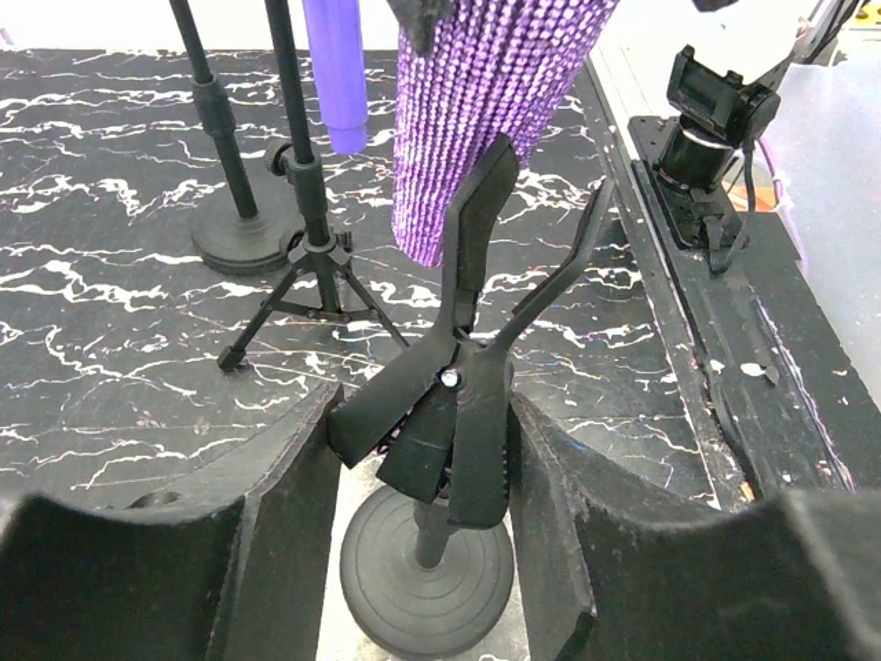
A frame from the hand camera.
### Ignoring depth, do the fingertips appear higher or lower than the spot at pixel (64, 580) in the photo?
Higher.

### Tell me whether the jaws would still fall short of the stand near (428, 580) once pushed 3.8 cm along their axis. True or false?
False.

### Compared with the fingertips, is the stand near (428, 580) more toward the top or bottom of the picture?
Bottom.

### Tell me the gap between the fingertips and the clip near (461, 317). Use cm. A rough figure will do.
4 cm.

